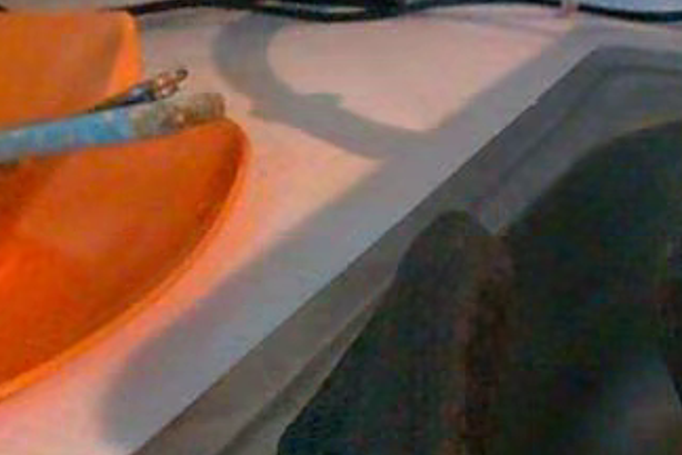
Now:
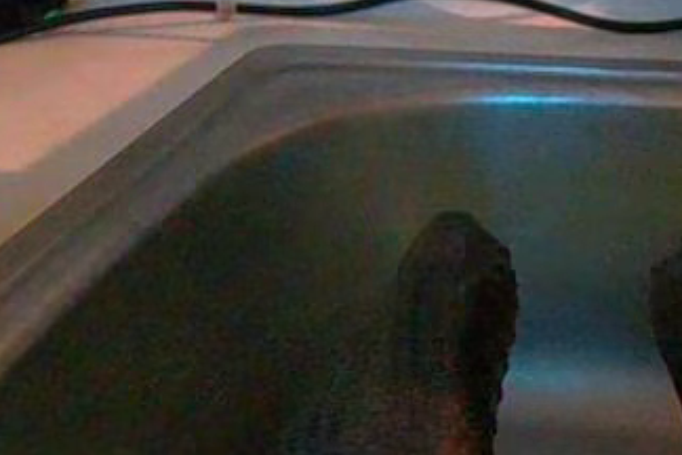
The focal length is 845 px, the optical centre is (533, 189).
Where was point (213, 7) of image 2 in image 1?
[558, 4]
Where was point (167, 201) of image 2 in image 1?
[546, 177]
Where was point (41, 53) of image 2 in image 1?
[410, 31]
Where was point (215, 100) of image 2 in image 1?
[570, 90]
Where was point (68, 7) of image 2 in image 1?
out of view
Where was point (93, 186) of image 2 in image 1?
[484, 155]
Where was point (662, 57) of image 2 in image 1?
out of view
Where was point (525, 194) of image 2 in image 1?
out of view
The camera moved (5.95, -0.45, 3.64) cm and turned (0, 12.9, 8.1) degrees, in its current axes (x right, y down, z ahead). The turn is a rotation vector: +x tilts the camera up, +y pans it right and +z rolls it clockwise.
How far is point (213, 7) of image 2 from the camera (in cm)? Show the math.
Same point in image 1: (558, 4)
Lens distortion: small
Without the rotation = (558, 4) rotated by (0, -12.9, -8.1) degrees = (339, 12)
Shift in x = 339 − 213 = 126 px
Pixels from centre = 339 − 533 = -194 px
Depth = (focal length × move right − pixels from centre × move ahead) ÷ shift = (845 × 5.95 − (-194) × 3.64) ÷ 126 = (5027.75 − (-706.16)) ÷ 126 = 5733.91 ÷ 126 = 45.5 cm
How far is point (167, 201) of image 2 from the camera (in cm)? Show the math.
Same point in image 1: (546, 177)
Lens distortion: small
Without the rotation = (546, 177) rotated by (0, -12.9, -8.1) degrees = (352, 189)
Shift in x = 352 − 167 = 185 px
Pixels from centre = 352 − 533 = -181 px
Depth = (focal length × move right − pixels from centre × move ahead) ÷ shift = (845 × 5.95 − (-181) × 3.64) ÷ 185 = (5027.75 − (-658.84)) ÷ 185 = 5686.59 ÷ 185 = 30.7 cm
